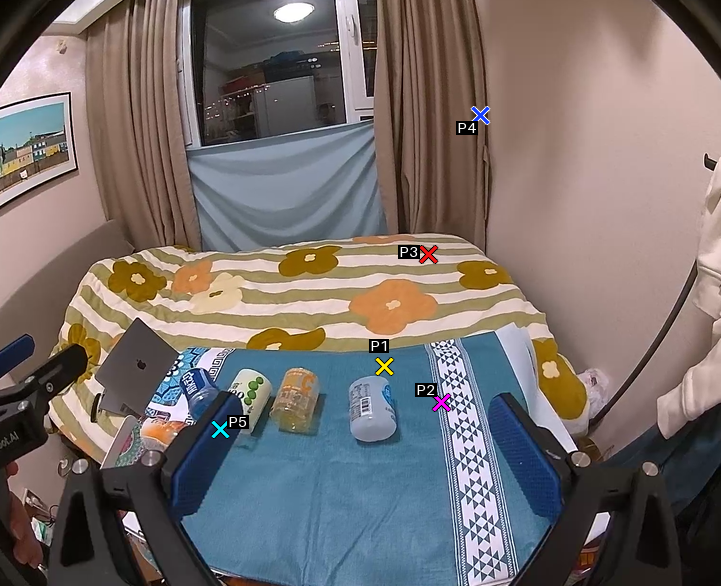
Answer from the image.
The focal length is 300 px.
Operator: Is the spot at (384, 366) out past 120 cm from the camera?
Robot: no
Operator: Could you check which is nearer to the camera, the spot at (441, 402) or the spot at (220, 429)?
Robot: the spot at (220, 429)
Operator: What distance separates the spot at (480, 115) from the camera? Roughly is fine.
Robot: around 120 cm
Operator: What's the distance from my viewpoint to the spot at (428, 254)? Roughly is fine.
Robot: around 124 cm
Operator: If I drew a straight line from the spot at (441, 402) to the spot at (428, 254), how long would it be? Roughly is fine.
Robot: around 90 cm
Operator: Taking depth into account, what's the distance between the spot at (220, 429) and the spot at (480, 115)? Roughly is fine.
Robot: around 160 cm
